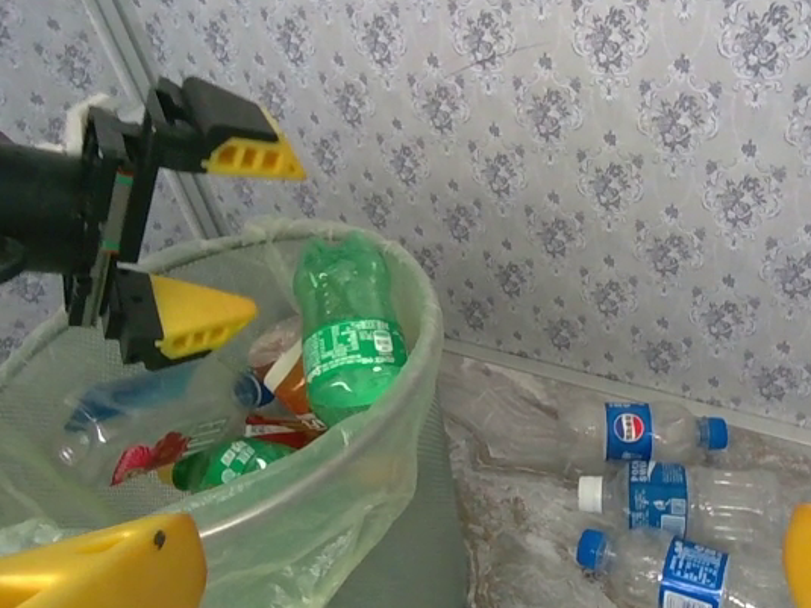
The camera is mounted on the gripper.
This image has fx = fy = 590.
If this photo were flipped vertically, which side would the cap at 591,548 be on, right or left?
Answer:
right
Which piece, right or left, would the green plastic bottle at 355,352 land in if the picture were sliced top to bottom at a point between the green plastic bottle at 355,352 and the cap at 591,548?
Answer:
left
